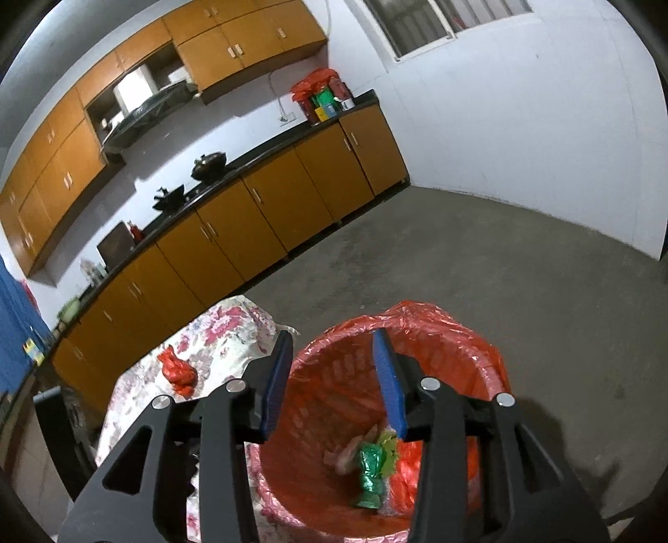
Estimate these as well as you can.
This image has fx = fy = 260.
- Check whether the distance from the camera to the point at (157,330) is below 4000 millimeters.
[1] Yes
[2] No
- [1] Yes
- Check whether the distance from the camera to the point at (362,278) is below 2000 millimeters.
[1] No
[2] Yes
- [2] Yes
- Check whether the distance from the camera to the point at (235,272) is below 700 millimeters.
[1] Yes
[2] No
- [2] No
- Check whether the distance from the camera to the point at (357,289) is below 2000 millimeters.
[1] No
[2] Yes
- [2] Yes
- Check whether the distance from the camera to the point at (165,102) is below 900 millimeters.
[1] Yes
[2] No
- [2] No
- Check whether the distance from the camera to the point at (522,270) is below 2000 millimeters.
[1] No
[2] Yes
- [2] Yes
